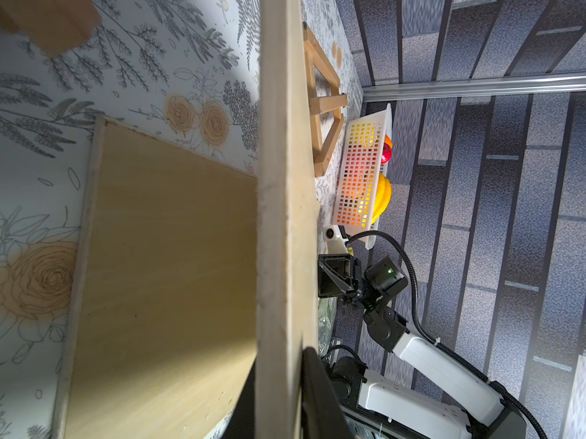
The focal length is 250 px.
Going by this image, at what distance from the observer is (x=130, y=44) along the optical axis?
0.163 metres

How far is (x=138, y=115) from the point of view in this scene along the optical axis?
0.576 feet

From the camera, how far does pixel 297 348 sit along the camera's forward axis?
0.247 feet

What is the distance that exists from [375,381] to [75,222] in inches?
23.18

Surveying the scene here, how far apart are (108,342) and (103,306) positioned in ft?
0.092

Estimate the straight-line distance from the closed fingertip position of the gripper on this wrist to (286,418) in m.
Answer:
0.036

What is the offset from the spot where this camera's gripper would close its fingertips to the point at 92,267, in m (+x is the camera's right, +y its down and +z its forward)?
(-0.129, -0.020, 0.062)

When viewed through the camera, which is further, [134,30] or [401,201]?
[401,201]

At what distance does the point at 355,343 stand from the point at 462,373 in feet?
1.441

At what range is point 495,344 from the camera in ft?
2.337

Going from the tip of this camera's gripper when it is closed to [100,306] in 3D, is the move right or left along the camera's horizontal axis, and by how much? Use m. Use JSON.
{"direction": "left", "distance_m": 0.129}

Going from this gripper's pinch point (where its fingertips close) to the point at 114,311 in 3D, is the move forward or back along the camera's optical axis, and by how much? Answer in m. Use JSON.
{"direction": "forward", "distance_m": 0.078}

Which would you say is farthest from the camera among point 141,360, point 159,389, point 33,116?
point 159,389

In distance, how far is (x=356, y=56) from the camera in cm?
71.1

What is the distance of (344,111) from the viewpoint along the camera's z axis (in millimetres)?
663

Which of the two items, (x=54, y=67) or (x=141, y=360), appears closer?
(x=54, y=67)

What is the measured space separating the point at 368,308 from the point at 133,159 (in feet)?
1.631

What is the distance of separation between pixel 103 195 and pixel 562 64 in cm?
99.1

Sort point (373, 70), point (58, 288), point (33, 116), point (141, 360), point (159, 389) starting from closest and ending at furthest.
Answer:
1. point (33, 116)
2. point (58, 288)
3. point (141, 360)
4. point (159, 389)
5. point (373, 70)

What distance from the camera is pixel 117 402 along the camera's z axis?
0.608ft

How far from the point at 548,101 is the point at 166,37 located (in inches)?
37.49

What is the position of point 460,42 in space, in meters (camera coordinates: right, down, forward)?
(0.409, -0.406, 0.620)

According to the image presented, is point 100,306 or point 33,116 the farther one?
point 100,306

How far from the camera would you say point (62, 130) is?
13.7cm

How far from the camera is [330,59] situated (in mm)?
511

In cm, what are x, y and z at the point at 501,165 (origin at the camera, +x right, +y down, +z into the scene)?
(59.2, -14.4, 72.9)

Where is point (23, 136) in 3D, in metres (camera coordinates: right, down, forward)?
(-0.141, -0.041, 0.123)
